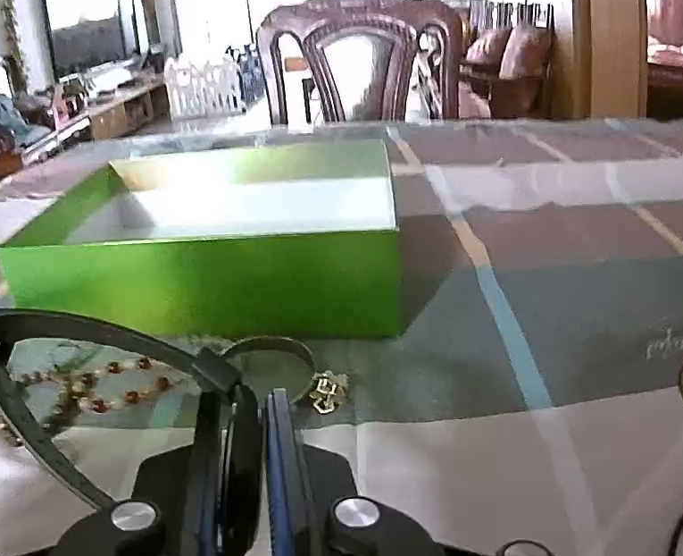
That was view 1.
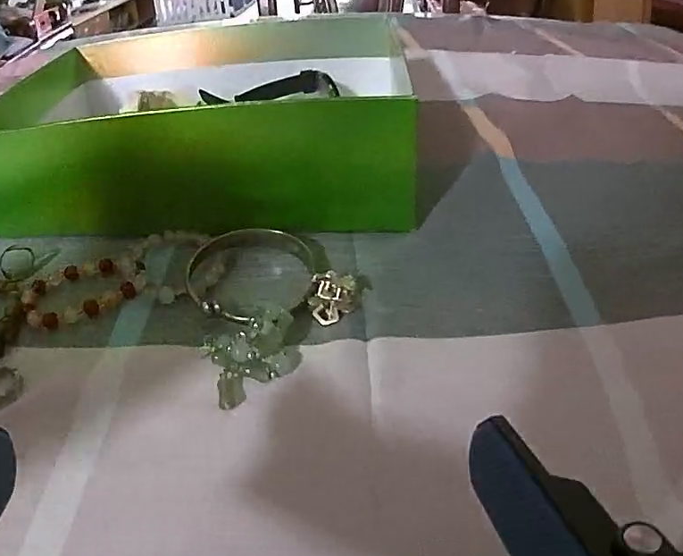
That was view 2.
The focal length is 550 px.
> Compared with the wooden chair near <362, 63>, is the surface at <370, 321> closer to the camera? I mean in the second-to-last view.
yes
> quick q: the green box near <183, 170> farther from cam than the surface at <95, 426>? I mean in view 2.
yes
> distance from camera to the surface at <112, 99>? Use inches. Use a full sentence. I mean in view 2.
The surface at <112, 99> appears at a camera distance of 17.0 in.
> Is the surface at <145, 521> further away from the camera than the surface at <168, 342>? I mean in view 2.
no
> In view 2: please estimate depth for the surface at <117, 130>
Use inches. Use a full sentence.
Looking through the camera, the surface at <117, 130> is about 9.8 in away.
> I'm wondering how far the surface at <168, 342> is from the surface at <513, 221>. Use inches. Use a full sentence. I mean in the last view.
Taking depth into account, the surface at <513, 221> and the surface at <168, 342> are 7.6 in apart.
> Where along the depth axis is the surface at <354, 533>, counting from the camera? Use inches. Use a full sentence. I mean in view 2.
The estimated depth of the surface at <354, 533> from the camera is 6.2 in.
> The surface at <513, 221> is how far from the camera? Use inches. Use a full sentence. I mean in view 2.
Relative to the camera, the surface at <513, 221> sits at a depth of 11.6 in.
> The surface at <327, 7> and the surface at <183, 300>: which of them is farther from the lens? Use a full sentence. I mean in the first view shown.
Given the surface at <327, 7> and the surface at <183, 300>, the farther one from the lens is the surface at <327, 7>.
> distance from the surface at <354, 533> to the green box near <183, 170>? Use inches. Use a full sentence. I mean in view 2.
The 3D distance between the surface at <354, 533> and the green box near <183, 170> comes to 7.5 in.
